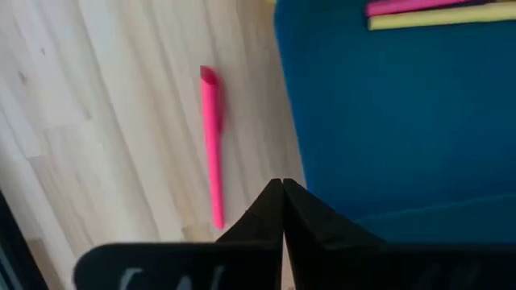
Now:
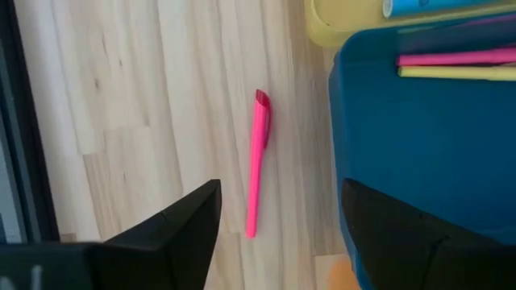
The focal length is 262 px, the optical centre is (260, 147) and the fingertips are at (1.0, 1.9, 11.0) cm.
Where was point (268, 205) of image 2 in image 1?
[232, 184]
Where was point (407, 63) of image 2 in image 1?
[377, 12]
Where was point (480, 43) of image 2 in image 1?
out of view
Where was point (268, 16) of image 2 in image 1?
out of view
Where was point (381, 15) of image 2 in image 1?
out of view
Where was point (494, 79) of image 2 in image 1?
[491, 19]
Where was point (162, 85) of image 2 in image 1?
[95, 72]
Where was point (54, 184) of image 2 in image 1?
[6, 190]
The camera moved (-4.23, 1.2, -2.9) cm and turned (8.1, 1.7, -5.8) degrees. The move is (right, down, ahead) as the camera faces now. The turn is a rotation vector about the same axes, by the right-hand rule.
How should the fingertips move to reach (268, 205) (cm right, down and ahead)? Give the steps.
In image 1: (232, 184)
Lens distortion: small
Without the rotation = (232, 184) rotated by (-8.1, -1.7, 5.8) degrees = (218, 219)
Parallax in x = 218 - 268 = -50 px
Pixels from centre = 218 - 260 = -42 px
Depth = (focal length * move right - pixels from centre * move ahead) / parallax = (262 * (-4.23) - (-42) * (-2.9)) / (-50) = (-1108.26 - 121.8) / (-50) = -1230.06 / (-50) = 24.6 cm
Right of the camera = (x - centre x) * depth / focal length = (268 - 260) * 24.6 / 262 = 0.8 cm
Down from the camera = (y - centre y) * depth / focal length = (205 - 147) * 24.6 / 262 = 5.4 cm
Offset = (right, down, depth) - fingertips = (0.8, 5.4, 24.6) - (1.0, 1.9, 11.0) = (-0.2, 3.5, 13.6) cm
Would closing now pinch that exact spot? no
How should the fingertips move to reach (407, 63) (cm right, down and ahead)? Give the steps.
In image 1: (377, 12)
Lens distortion: small
Without the rotation = (377, 12) rotated by (-8.1, -1.7, 5.8) degrees = (372, 68)
Parallax in x = 372 - 407 = -35 px
Pixels from centre = 372 - 260 = 112 px
Depth = (focal length * move right - pixels from centre * move ahead) / parallax = (262 * (-4.23) - 112 * (-2.9)) / (-35) = (-1108.26 - (-324.8)) / (-35) = -783.46 / (-35) = 22.4 cm
Right of the camera ~ 12.8 cm
Down from the camera ~ -7.3 cm
Offset = (right, down, depth) - fingertips = (12.8, -7.3, 22.4) - (1.0, 1.9, 11.0) = (11.8, -9.2, 11.4) cm
Would closing now pinch that exact spot? no
